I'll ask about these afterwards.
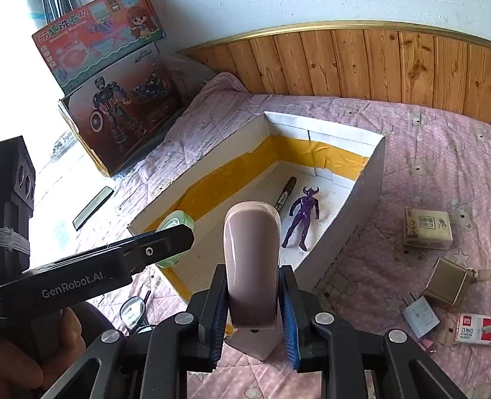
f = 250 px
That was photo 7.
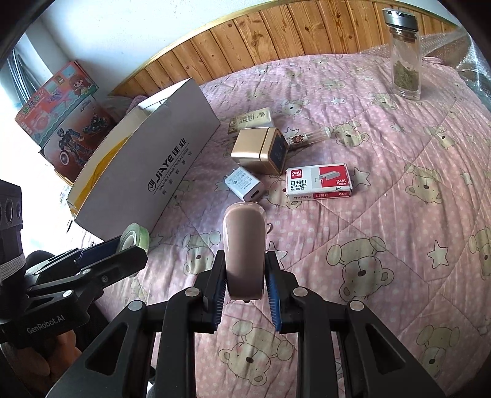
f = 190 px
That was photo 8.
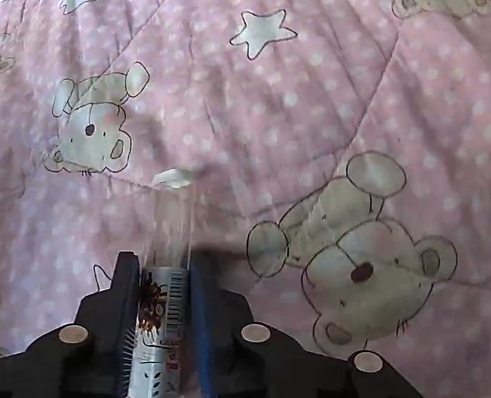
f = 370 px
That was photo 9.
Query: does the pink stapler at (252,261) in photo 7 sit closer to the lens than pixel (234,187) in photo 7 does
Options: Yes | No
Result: Yes
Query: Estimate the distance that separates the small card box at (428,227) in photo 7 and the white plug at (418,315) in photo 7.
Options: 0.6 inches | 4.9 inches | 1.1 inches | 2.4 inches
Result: 4.9 inches
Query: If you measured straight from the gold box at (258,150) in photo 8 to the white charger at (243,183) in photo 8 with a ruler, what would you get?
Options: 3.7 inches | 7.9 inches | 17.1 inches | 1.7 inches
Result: 1.7 inches
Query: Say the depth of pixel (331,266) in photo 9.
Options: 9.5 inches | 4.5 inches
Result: 4.5 inches
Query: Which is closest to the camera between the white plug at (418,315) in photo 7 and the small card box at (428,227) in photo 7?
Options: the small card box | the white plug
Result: the white plug
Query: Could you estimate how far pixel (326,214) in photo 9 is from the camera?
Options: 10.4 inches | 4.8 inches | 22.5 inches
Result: 4.8 inches
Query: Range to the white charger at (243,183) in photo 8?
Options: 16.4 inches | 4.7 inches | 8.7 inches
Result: 8.7 inches
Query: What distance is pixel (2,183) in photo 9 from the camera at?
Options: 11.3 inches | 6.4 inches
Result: 6.4 inches
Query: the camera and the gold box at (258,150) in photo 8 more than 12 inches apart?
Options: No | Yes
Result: No
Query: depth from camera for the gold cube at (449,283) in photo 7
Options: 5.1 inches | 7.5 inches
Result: 7.5 inches
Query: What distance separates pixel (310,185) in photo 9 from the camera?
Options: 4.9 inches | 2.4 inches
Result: 4.9 inches
